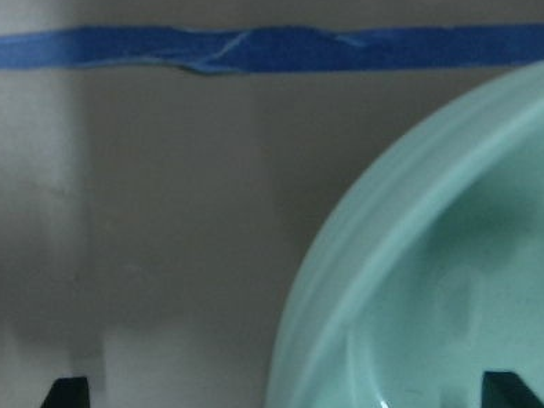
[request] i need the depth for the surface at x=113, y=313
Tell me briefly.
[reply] About 15.4 centimetres.
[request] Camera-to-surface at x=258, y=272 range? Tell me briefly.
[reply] Estimated at 15.8 centimetres.
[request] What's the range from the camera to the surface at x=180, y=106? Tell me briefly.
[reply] 14.2 centimetres.
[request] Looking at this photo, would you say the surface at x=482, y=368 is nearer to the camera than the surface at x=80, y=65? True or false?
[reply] false
